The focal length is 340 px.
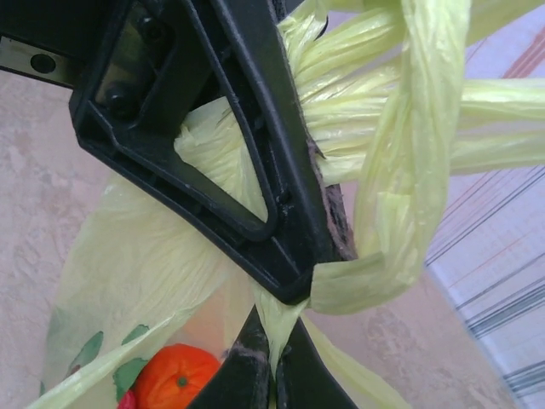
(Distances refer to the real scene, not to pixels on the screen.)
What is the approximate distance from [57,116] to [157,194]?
0.50 meters

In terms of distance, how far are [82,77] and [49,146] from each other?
418 millimetres

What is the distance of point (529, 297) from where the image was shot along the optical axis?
0.48 m

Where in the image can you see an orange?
(174, 379)

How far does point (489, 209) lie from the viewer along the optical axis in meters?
0.53

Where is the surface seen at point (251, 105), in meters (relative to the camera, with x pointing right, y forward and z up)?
(-0.004, 0.071, 0.021)

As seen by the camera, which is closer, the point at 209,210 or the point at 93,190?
the point at 209,210

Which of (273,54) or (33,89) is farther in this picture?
(33,89)

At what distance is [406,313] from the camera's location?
1.595 feet

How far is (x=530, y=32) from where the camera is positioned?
49.6 centimetres

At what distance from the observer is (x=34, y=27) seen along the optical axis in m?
0.08

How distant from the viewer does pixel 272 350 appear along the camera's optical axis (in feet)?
0.23

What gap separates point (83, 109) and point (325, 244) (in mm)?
74

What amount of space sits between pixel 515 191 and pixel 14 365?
0.64 meters

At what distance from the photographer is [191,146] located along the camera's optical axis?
0.09 m

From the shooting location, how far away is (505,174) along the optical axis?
51.6cm

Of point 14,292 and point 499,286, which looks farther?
point 499,286

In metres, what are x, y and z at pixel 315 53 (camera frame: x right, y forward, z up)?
(0.011, 0.080, 0.036)
